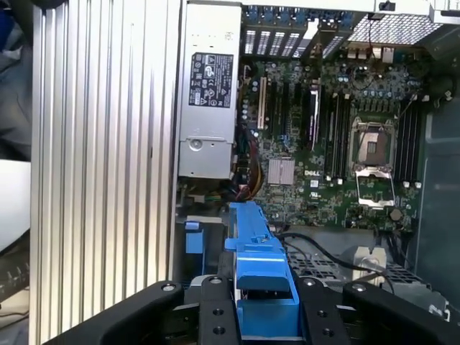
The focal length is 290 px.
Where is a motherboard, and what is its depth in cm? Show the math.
Location: (339, 121)
Edges: (325, 225), (335, 60)
Span in pixels = √((335 − 325)² + (225 − 60)²) = 165 px
Physical span ≈ 28.8 cm
Distance = focal length × physical span / span in pixels = 290 × 28.8 / 165 = 50.6 cm
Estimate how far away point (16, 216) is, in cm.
58.4
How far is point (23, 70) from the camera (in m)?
0.78
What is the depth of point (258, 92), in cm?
48.9
